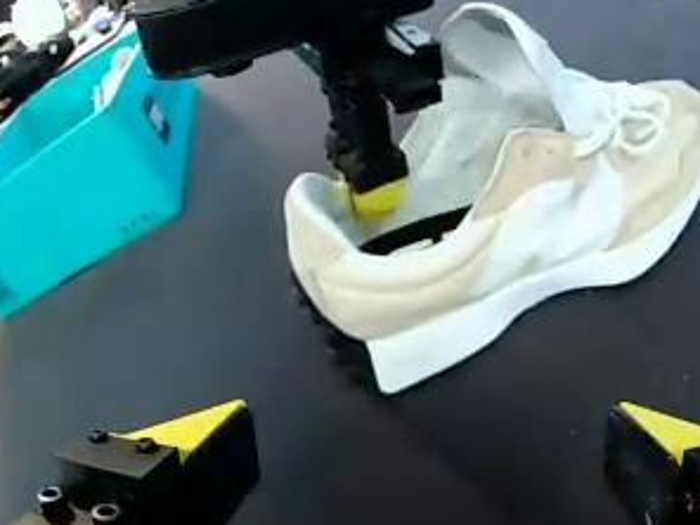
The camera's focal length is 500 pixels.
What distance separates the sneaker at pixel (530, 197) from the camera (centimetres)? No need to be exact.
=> 21 centimetres
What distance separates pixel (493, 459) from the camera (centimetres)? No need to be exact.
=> 23 centimetres
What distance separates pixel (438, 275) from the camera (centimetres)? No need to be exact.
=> 22 centimetres
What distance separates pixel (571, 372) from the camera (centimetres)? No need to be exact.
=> 24 centimetres
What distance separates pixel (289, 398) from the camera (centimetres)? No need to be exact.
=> 30 centimetres
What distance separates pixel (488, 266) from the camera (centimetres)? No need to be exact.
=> 23 centimetres
